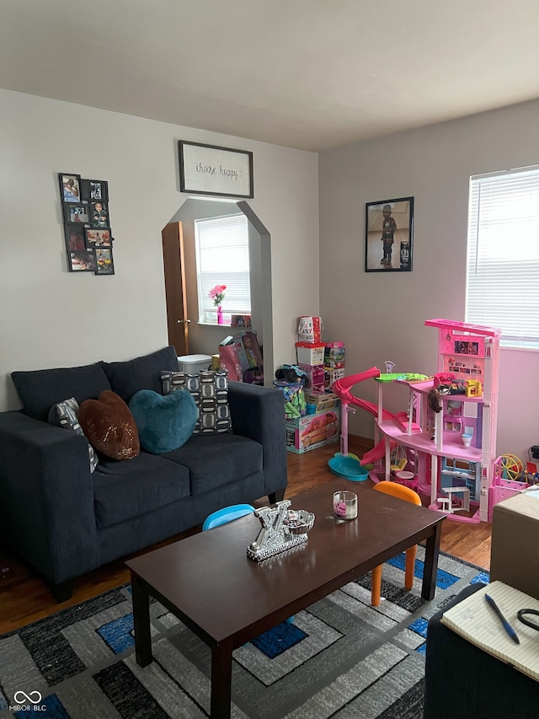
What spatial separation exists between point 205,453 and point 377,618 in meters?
1.21

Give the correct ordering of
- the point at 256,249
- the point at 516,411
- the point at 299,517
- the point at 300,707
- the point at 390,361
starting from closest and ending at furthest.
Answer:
the point at 300,707, the point at 299,517, the point at 516,411, the point at 390,361, the point at 256,249

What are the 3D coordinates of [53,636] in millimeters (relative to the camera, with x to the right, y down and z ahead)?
(-861, 1104, 2129)

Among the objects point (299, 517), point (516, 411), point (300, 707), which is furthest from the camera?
point (516, 411)

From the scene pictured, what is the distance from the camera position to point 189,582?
5.73 feet

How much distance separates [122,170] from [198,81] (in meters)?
0.85

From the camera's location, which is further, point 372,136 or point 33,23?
point 372,136

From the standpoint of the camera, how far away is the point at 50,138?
299cm

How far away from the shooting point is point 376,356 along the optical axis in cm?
428

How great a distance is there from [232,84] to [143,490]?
2103 millimetres

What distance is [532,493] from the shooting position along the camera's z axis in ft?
5.88

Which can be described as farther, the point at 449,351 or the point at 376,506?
the point at 449,351

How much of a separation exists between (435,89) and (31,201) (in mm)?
2313

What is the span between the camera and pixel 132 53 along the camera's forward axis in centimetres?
234

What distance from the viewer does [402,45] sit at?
233 centimetres

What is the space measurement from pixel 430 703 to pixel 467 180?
3.14 meters

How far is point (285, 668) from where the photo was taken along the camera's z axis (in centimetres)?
194

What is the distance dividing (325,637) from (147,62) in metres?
2.59

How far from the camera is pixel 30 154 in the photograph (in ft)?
9.61

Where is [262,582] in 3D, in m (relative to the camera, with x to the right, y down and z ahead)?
(-0.02, 0.73, 1.74)

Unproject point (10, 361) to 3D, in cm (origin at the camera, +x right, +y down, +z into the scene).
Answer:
(-143, 1, 295)

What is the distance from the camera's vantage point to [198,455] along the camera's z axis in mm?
2889

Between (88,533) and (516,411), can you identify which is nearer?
(88,533)
